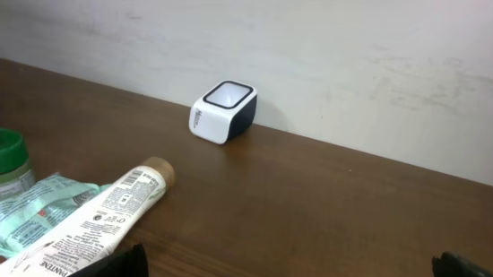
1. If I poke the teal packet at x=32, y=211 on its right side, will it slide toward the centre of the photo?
no
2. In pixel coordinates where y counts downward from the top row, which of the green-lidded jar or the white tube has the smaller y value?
the green-lidded jar
